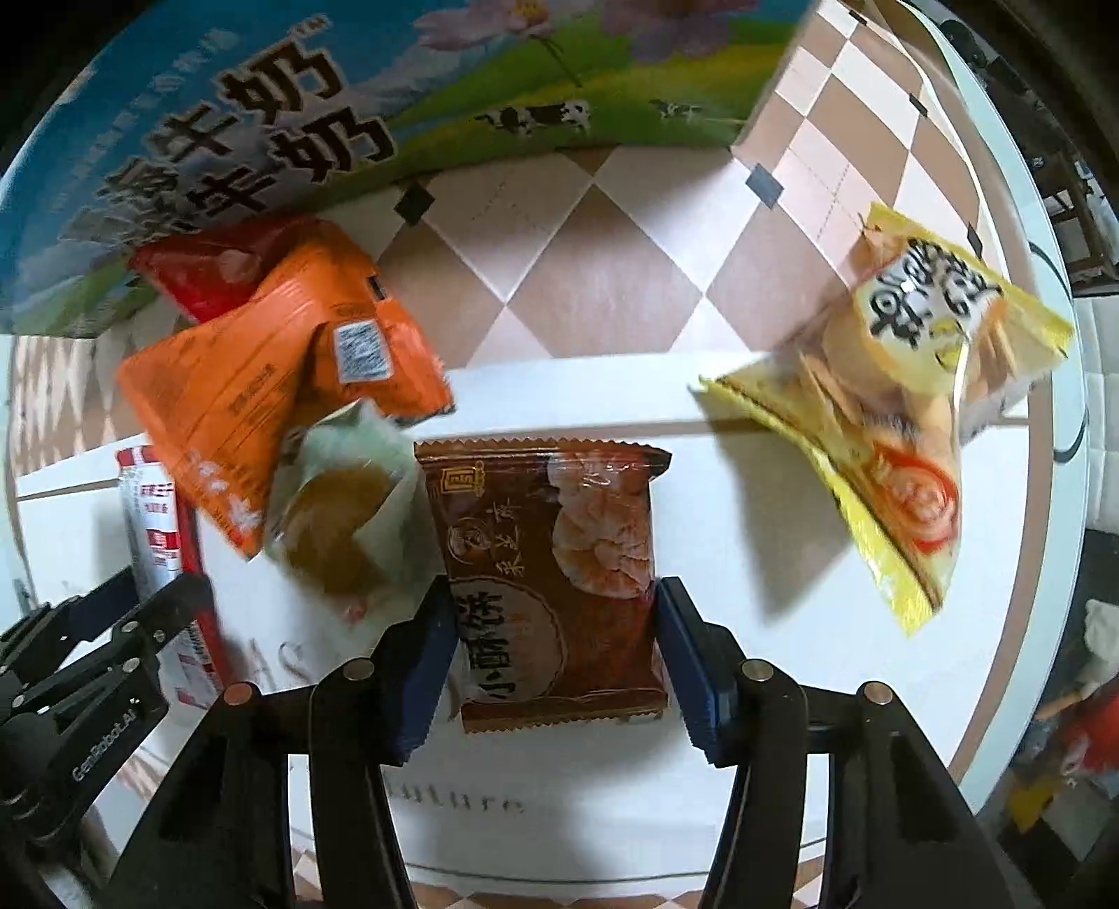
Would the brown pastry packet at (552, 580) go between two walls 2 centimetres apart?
No
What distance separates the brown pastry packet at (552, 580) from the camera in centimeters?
10.5 centimetres
